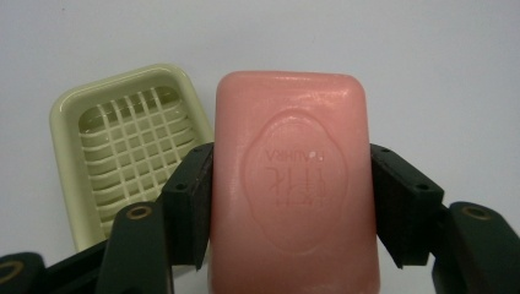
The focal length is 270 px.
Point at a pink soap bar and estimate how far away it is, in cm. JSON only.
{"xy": [293, 237], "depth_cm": 6.9}
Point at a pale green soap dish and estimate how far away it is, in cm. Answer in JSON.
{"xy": [129, 119], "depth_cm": 17.5}
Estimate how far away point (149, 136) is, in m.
0.171
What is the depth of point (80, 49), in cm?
20.9
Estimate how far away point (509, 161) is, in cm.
20.7
